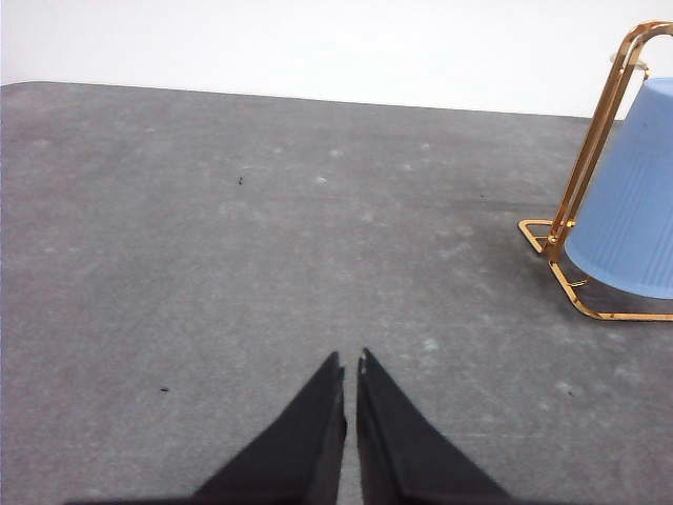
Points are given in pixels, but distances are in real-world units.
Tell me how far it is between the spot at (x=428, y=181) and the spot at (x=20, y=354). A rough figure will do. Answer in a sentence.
Measured in 3D, the distance from the spot at (x=428, y=181) to the spot at (x=20, y=354) is 37 centimeters.
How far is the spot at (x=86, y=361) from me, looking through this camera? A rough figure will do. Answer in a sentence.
Seen from the camera, the spot at (x=86, y=361) lies at a depth of 26 centimeters.
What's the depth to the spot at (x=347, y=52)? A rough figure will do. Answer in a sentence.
Looking through the camera, the spot at (x=347, y=52) is about 66 centimeters away.
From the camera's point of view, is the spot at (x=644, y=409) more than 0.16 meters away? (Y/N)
Y
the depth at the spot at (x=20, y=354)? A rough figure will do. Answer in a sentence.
The distance from the camera to the spot at (x=20, y=354) is 26 centimeters.
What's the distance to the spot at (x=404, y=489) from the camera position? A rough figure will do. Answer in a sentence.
The distance between the lens and the spot at (x=404, y=489) is 7 centimeters.
